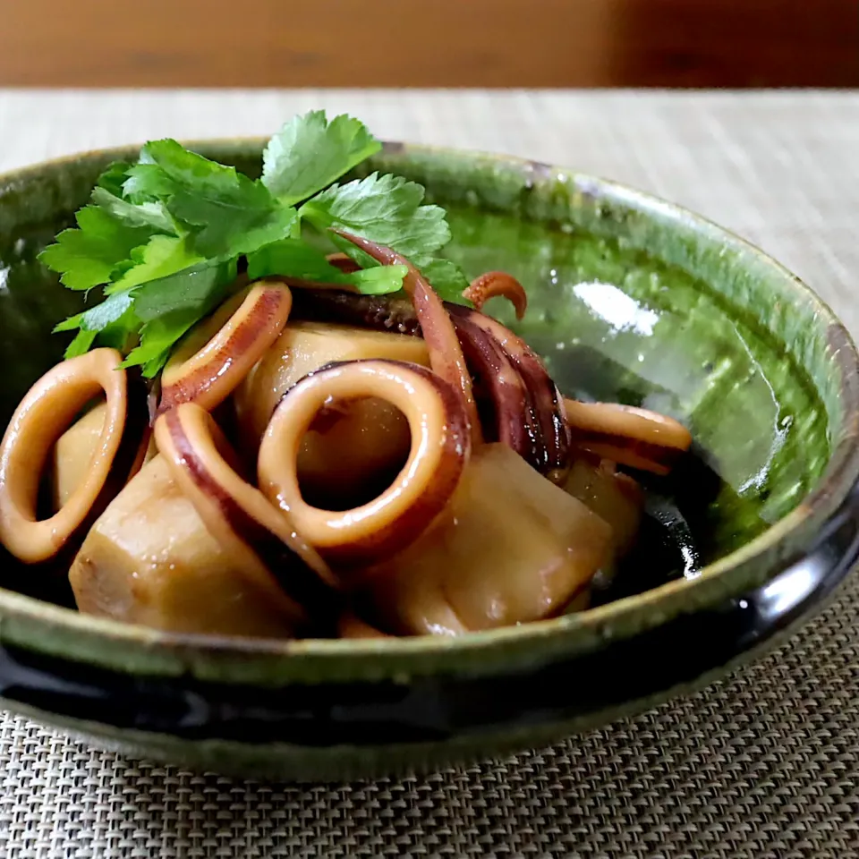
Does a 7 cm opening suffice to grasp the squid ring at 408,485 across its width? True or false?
true

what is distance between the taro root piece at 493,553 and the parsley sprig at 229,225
The segment joining the taro root piece at 493,553 and the parsley sprig at 229,225 has a length of 9.0 cm.

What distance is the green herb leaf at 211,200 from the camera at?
In this image, the depth of the green herb leaf at 211,200 is roughly 31.1 cm.

